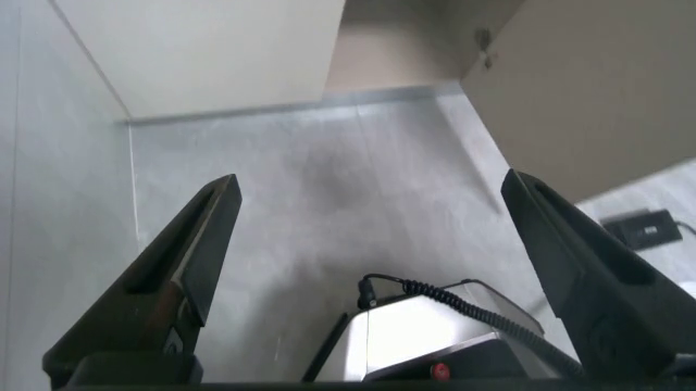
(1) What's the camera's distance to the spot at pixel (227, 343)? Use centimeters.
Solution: Approx. 69.3 centimeters.
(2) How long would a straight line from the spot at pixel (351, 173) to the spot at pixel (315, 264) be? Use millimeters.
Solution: Approx. 244 millimeters.
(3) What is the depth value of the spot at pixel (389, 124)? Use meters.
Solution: Approx. 0.953 meters.
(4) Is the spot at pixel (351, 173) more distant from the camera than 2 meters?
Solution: No.
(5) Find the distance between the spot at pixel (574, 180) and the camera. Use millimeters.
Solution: Approx. 701 millimeters.
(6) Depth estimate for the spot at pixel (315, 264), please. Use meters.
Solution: Approx. 0.784 meters.
